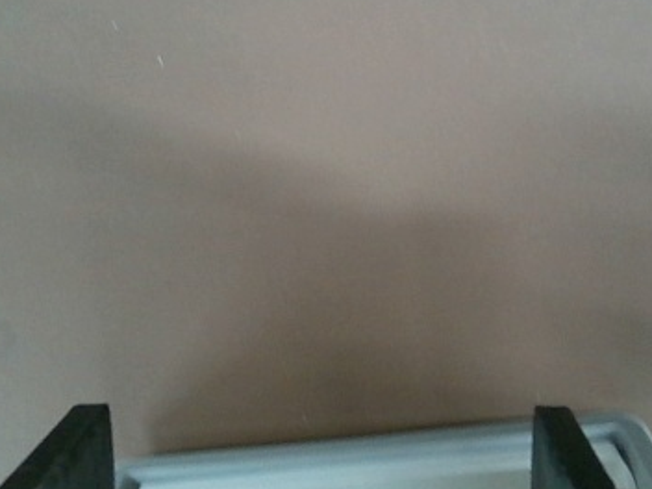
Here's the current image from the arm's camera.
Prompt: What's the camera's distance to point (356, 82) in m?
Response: 0.320

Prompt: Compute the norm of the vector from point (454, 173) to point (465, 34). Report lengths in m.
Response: 0.065

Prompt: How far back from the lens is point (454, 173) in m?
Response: 0.334

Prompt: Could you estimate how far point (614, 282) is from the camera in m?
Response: 0.351

